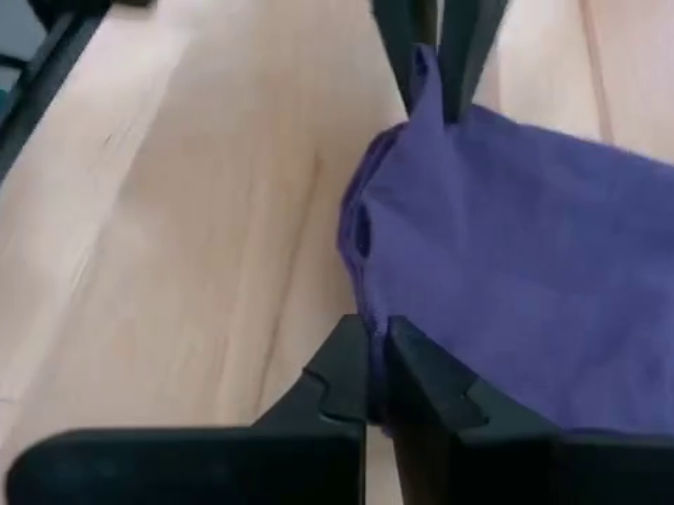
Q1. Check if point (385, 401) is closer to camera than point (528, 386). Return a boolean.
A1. true

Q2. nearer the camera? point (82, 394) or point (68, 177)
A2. point (82, 394)

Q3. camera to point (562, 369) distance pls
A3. 135 mm

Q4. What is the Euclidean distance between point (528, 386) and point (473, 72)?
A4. 92 mm

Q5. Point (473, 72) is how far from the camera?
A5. 129 mm

